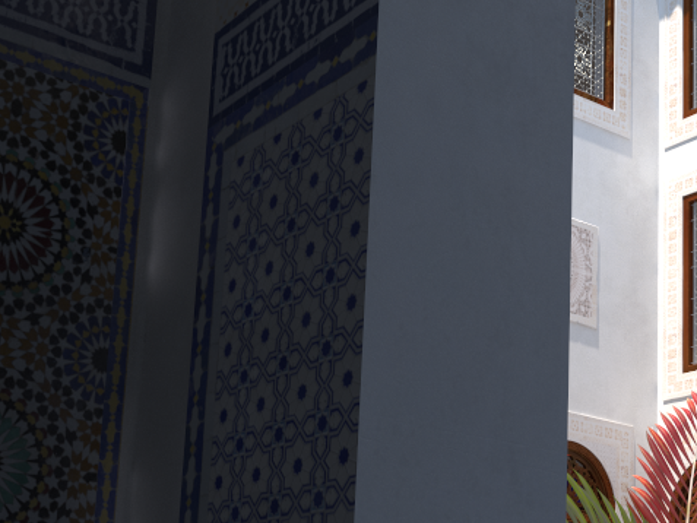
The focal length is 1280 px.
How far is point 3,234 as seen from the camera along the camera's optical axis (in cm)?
122

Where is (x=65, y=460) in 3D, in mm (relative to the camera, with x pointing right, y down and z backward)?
(-269, 188, -1195)

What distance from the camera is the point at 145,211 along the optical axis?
132cm

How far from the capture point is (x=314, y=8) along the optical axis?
1.11m

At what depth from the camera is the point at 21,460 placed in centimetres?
117

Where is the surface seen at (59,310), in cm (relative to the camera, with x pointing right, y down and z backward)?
(-28, 5, -123)

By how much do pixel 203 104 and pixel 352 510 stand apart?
522mm

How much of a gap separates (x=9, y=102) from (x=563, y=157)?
66 centimetres

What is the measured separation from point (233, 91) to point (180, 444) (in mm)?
325

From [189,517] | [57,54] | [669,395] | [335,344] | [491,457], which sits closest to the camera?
[491,457]

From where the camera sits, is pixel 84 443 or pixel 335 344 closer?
pixel 335 344

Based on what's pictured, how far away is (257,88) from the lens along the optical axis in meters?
1.16

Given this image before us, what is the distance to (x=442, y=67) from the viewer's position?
749 mm

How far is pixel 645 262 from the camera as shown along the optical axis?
6995 mm

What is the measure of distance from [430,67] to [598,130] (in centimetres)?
642

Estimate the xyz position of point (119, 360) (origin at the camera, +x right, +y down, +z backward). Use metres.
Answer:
(-0.23, 0.10, -1.26)

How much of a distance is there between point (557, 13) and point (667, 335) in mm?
6267

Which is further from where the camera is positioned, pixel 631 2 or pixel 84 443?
pixel 631 2

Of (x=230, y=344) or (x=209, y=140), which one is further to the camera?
(x=209, y=140)

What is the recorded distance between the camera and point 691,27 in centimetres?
735

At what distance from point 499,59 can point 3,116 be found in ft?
2.08

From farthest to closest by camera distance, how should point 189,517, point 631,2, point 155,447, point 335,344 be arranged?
point 631,2
point 155,447
point 189,517
point 335,344

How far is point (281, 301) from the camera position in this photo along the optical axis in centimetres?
104
